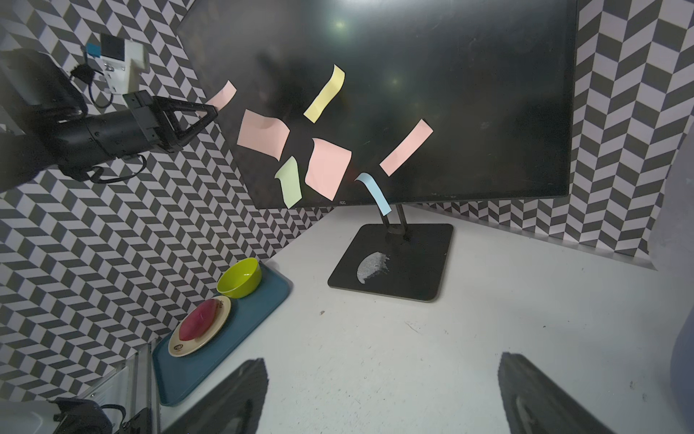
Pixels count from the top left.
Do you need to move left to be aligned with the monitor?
No.
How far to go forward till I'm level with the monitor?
I'd say 9 inches.
